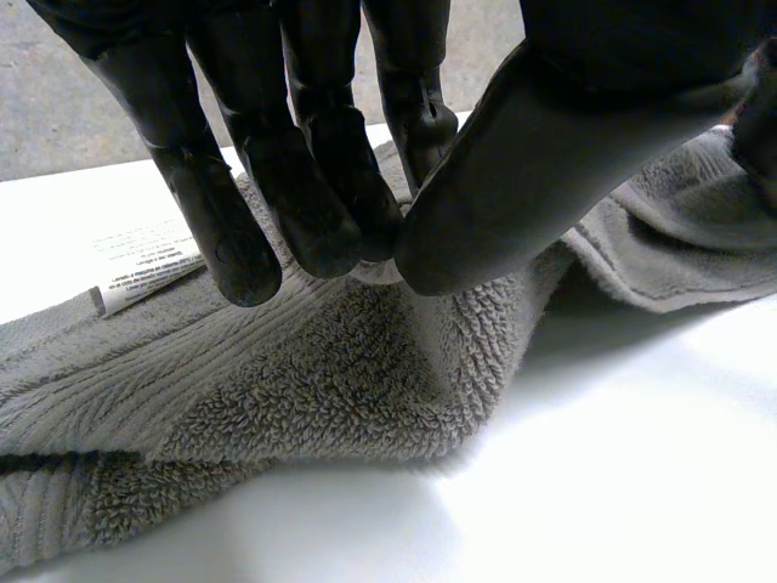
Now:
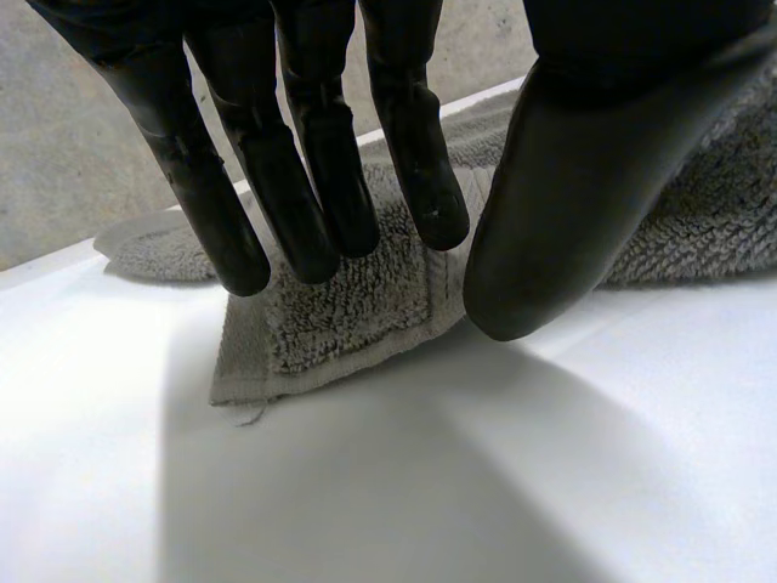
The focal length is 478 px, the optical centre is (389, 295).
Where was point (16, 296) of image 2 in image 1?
out of view
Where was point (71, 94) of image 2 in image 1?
out of view
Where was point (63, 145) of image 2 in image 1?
out of view
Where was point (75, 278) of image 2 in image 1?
out of view
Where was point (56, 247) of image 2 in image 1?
out of view
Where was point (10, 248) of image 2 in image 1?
out of view
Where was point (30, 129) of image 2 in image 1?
out of view
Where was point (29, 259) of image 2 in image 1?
out of view
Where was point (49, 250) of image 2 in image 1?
out of view
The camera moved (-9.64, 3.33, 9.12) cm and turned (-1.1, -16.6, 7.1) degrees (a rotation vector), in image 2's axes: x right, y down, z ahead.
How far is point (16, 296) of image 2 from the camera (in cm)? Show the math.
In image 1: out of view, so can't triangulate
Depth by eye ≈ 34.0 cm
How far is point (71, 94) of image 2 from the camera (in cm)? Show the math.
In image 1: out of view, so can't triangulate
Depth by eye ≈ 49.6 cm
